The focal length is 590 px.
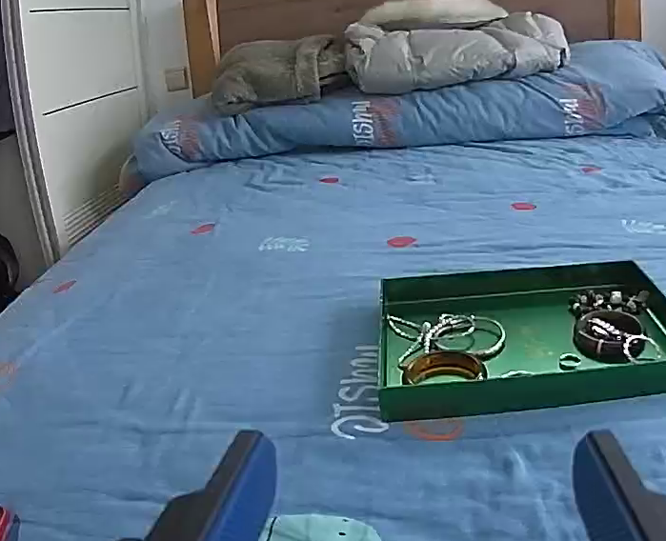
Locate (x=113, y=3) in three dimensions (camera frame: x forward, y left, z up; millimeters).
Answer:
(1803, 797, 923)

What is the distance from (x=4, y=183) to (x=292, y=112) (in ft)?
2.805

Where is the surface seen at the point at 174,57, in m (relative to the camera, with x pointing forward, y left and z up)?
(2.008, 0.601, 0.775)

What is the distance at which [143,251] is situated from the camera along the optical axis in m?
0.976

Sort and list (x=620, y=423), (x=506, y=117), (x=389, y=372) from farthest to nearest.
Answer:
(x=506, y=117) > (x=389, y=372) > (x=620, y=423)

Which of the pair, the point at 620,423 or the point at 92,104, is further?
the point at 92,104

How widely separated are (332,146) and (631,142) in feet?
2.632

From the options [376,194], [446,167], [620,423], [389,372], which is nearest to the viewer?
[620,423]

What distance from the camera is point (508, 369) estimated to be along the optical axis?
516 millimetres

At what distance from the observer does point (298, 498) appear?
410 mm

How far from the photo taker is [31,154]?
144.5cm

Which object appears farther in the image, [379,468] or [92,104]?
[92,104]

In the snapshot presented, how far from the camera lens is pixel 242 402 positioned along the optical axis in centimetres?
53.0

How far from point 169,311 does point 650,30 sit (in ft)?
6.128

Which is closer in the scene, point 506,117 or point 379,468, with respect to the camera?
point 379,468

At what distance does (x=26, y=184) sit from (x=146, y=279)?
89.4 centimetres

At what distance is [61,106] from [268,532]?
1.538m

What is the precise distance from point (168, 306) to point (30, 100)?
1.016 meters

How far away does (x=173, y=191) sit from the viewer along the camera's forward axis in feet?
4.416

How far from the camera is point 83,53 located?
5.384 ft

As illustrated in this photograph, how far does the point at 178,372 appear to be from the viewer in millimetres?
594

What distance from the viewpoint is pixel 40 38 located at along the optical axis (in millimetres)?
1408

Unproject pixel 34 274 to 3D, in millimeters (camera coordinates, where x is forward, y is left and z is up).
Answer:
(1582, 892, -8)
